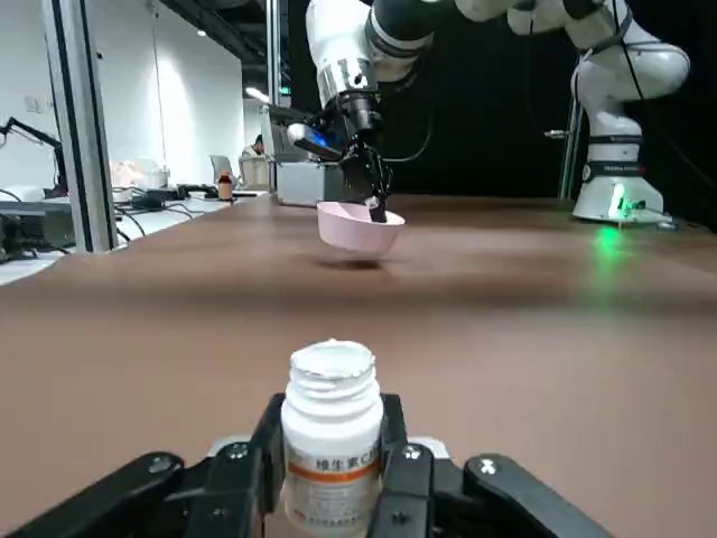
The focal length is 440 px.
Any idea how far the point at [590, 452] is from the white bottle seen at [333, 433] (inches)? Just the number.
6.7
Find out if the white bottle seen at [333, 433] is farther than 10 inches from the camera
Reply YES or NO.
NO
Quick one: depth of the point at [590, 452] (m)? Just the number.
0.225
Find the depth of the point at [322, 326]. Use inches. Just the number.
15.1
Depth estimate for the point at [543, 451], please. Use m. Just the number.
0.226
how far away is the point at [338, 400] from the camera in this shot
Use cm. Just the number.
12.7
